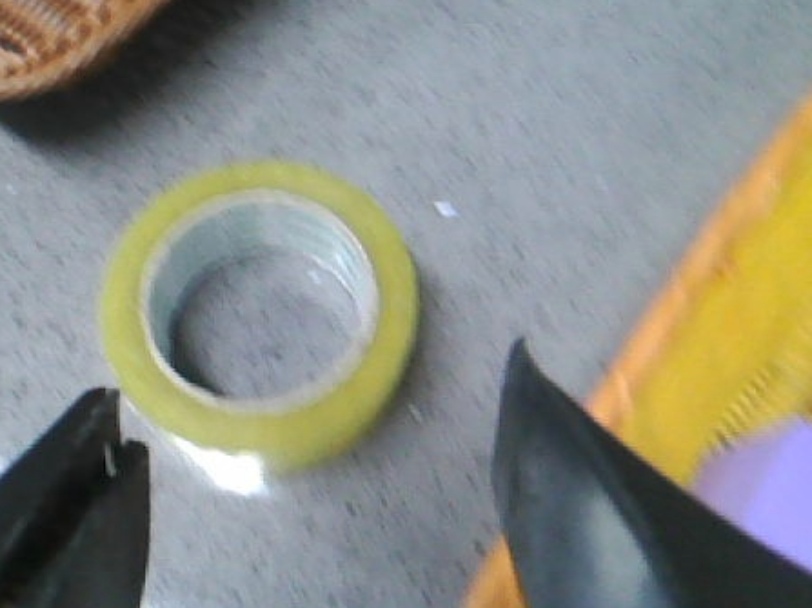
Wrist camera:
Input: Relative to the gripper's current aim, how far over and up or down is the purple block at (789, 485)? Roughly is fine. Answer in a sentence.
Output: Go 13cm to the right and 9cm down.
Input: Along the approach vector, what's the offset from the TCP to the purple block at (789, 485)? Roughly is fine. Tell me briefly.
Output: 11cm ahead.
